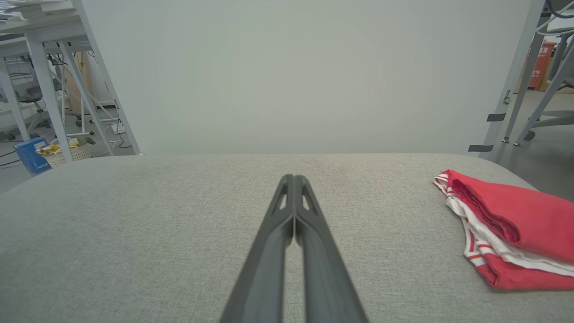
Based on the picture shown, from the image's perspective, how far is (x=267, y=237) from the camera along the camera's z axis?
7.0 centimetres

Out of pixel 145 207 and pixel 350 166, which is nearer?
pixel 145 207

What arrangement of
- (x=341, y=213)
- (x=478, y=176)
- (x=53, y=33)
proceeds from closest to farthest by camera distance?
(x=341, y=213) → (x=478, y=176) → (x=53, y=33)

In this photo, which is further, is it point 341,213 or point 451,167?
point 451,167

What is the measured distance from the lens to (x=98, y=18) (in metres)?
0.642

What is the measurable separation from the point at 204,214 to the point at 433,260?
291 mm

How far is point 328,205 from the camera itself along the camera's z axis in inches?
12.53

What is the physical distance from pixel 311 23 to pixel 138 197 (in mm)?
548

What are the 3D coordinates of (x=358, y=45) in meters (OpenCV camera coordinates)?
(0.186, -0.294, 0.557)

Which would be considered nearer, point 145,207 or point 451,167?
point 145,207

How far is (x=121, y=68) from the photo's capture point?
0.710 m

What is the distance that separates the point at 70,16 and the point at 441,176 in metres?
1.226

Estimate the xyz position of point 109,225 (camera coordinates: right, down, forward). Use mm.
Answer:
(-255, 94, 312)

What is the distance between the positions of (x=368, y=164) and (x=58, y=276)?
0.485 m

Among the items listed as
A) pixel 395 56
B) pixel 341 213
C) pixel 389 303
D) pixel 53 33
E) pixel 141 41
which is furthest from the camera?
pixel 53 33

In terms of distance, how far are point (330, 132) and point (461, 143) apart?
0.379 metres

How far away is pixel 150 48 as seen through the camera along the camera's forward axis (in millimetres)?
658

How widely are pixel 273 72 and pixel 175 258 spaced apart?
1.738 ft

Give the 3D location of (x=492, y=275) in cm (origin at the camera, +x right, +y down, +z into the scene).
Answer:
(20.0, 11.1, 20.2)

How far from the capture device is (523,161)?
47.72 inches

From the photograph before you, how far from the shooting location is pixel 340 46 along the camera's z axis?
1.850ft

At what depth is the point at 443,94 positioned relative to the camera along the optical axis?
573 millimetres

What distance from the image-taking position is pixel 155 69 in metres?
0.688
